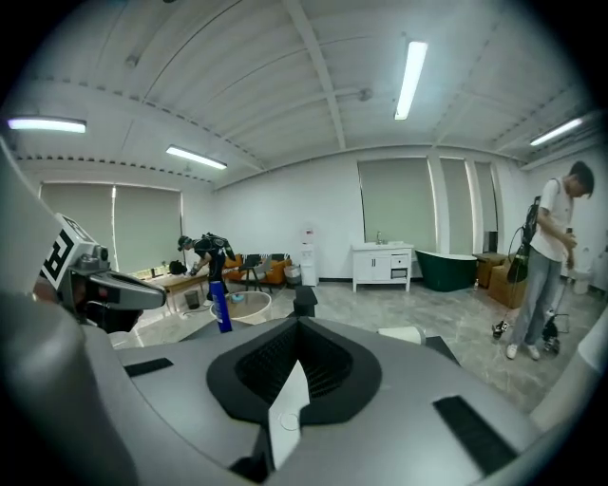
Query: I want the one farther from the camera, the surface at [425, 244] or the surface at [282, 158]. Return JSON.
Result: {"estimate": "surface at [282, 158]"}
Query: What's the length of the vector from the surface at [282, 158] to the surface at [360, 265] in meters? A rough figure will do. Return JSON.
Result: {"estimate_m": 2.6}
Query: Compared with the surface at [404, 313], is the surface at [345, 182] farther from the camera? Return JSON.
Result: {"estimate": true}
Query: Given the surface at [311, 228] and the surface at [360, 265], return the one farther from the camera. Return JSON.
Result: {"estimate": "surface at [311, 228]"}
Query: Depth estimate for the surface at [386, 158], please. Answer in meters. A rough figure will do. Return JSON.
Result: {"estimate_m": 2.3}
